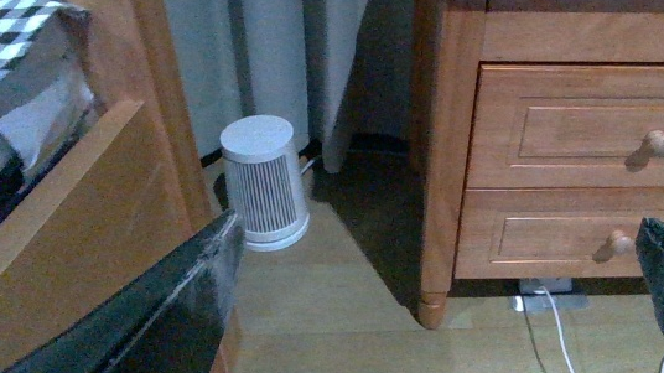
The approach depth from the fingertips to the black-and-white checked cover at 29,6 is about 24 cm.
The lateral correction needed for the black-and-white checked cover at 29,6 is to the left.
